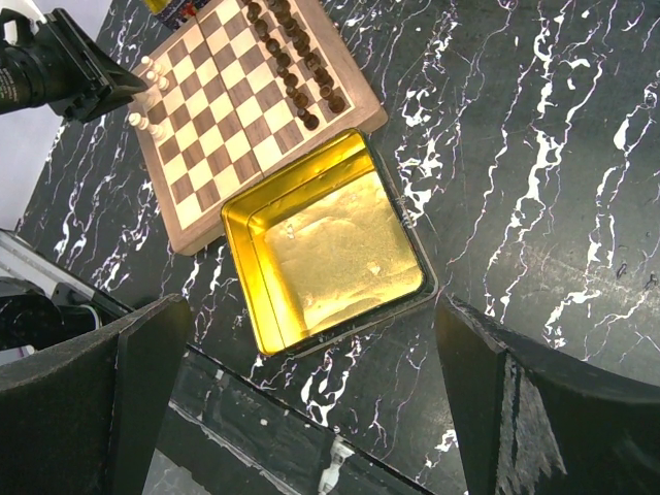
(1) Estimate the camera's range to point (120, 362). A rough figure will do.
Solution: ~10 cm
(2) Tell me: point (500, 350) or point (333, 191), which is nearer the camera?
Solution: Point (500, 350)
(3) Point (500, 350) from point (78, 78), distance? A rough figure will do.
Solution: ~53 cm
(4) How far away from the viewer does point (78, 78) sit? A rough figure will do.
Solution: ~48 cm
(5) How far is point (510, 98) from point (539, 376)? A rough figure will do.
Solution: ~40 cm
(6) Calculate the distance from point (312, 474) to point (120, 362). A rough figure will do.
Solution: ~38 cm
(7) I need to know: is point (312, 474) over 20 cm from the camera?
Solution: Yes
